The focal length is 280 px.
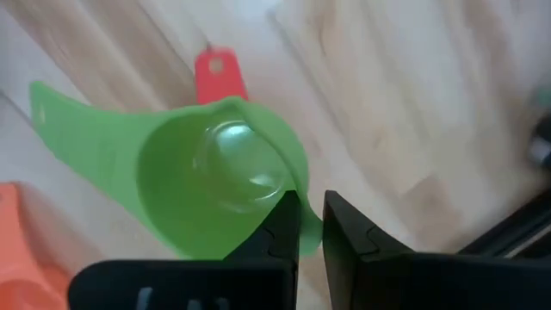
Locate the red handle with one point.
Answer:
(216, 71)

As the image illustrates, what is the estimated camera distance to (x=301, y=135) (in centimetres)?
25.0

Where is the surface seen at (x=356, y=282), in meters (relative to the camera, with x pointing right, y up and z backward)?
(0.018, -0.030, -0.066)

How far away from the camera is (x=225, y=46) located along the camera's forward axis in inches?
8.81

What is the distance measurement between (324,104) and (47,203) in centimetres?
24.9

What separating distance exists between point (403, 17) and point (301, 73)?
10.1 cm

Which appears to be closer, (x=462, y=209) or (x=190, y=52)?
(x=190, y=52)

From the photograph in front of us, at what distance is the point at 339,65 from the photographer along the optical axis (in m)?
0.241

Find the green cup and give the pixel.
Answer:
[216,176]

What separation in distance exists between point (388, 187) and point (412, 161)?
0.034 meters

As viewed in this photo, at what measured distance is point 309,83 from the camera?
24.1 centimetres

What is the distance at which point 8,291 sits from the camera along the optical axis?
8.70 inches

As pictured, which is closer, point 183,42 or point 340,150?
point 183,42

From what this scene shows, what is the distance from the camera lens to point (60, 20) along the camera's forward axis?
0.665 ft

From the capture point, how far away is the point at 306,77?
9.42 inches

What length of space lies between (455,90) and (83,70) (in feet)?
1.056

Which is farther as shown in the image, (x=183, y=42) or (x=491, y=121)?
(x=491, y=121)

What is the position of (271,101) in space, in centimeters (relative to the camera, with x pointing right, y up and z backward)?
(-0.8, 4.7, -23.9)

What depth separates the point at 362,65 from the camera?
24.4cm
